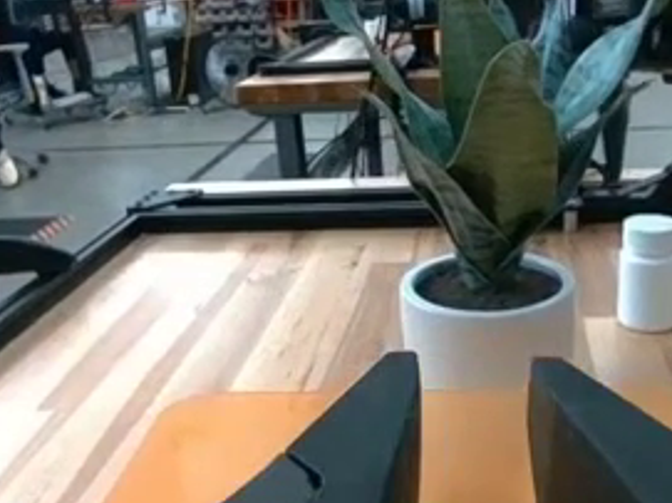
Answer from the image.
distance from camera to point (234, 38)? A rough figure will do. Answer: ~193 inches
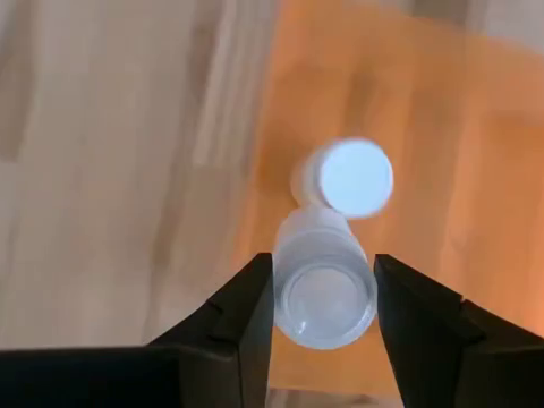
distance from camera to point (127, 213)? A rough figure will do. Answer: ~9 inches
